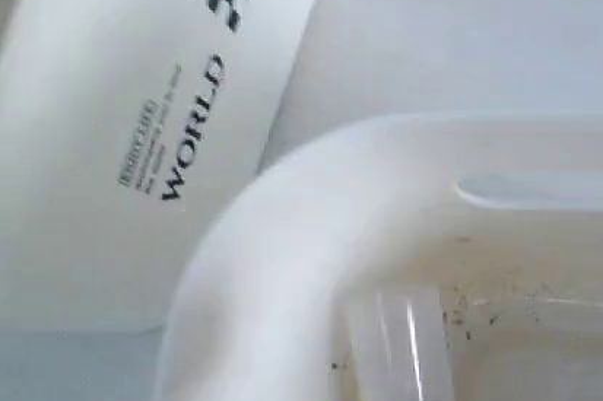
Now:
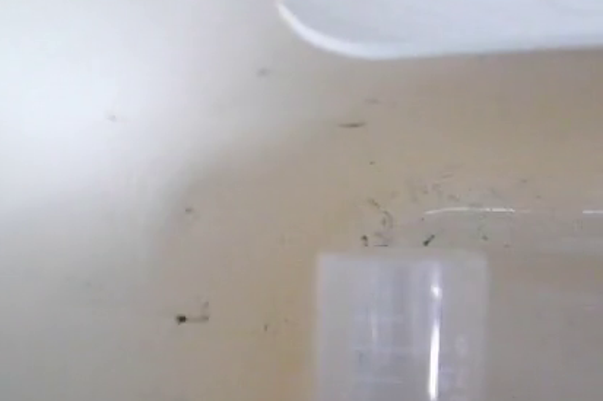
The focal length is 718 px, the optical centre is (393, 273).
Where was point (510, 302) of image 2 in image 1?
[554, 369]
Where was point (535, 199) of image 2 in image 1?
[577, 292]
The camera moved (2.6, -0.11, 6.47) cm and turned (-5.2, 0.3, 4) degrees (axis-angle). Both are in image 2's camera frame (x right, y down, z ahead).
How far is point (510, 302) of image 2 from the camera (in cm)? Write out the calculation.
In image 1: (554, 369)
Lens distortion: small
Without the rotation = (554, 369) rotated by (5.2, -0.3, -4) degrees = (553, 292)
Disparity in x = 553 − 510 = 43 px
Pixels from centre = 553 − 393 = 160 px
Depth = (focal length × move right − pixels from centre × move ahead) ÷ disparity = (718 × 2.6 − 160 × 6.47) ÷ 43 = (1866.8 − 1035.2) ÷ 43 = 831.6 ÷ 43 = 19.3 cm
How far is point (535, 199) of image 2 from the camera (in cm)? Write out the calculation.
In image 1: (577, 292)
Lens distortion: small
Without the rotation = (577, 292) rotated by (5.2, -0.3, -4) degrees = (572, 214)
Disparity in x = 572 − 535 = 37 px
Pixels from centre = 572 − 393 = 179 px
Depth = (focal length × move right − pixels from centre × move ahead) ÷ disparity = (718 × 2.6 − 179 × 6.47) ÷ 37 = (1866.8 − 1158.13) ÷ 37 = 708.67 ÷ 37 = 19.2 cm
